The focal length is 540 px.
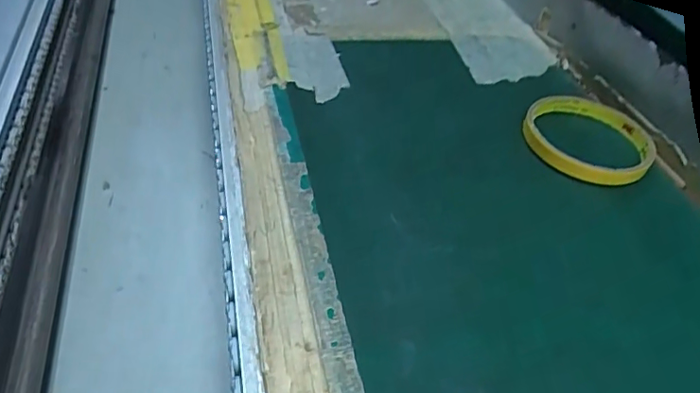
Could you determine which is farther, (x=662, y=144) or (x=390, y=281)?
(x=662, y=144)

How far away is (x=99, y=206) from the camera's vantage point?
442 millimetres

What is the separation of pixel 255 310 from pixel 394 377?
0.227ft

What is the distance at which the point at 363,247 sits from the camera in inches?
10.78

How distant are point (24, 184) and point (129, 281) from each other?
9.6 cm

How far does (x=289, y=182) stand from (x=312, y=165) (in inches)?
0.78

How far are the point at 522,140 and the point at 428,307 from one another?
15.2 centimetres

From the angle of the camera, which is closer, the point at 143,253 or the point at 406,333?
the point at 406,333

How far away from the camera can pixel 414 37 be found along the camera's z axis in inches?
16.95

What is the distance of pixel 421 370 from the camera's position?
22.6 cm

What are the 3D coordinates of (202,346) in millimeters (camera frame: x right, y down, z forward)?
(-98, 100, 359)

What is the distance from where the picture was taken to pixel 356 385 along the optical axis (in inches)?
8.56

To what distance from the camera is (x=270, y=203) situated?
0.934 ft

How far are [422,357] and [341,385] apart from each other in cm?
3.8

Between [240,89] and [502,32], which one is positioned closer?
[240,89]

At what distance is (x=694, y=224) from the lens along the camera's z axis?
1.055ft

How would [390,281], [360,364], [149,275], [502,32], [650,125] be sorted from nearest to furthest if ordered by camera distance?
1. [360,364]
2. [390,281]
3. [650,125]
4. [149,275]
5. [502,32]

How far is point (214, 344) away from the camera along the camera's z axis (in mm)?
358

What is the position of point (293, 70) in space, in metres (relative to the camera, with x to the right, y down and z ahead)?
(-0.039, -0.088, 0.373)

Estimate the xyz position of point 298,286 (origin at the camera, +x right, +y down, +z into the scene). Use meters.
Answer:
(-0.024, 0.042, 0.249)

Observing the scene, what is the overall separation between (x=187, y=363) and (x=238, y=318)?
0.432ft

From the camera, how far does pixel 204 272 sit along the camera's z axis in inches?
15.77

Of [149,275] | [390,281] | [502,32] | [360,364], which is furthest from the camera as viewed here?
[502,32]
